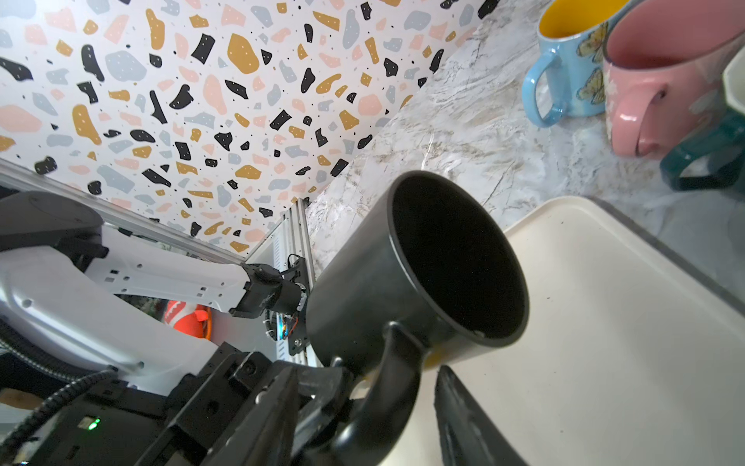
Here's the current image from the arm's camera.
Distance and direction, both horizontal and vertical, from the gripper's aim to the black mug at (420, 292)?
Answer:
right 0.020 metres and up 0.029 metres
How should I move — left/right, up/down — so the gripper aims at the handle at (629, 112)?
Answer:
right 0.213 metres and up 0.072 metres
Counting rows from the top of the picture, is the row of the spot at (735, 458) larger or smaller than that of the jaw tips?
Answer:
larger
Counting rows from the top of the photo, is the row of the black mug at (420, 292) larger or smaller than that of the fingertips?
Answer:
smaller
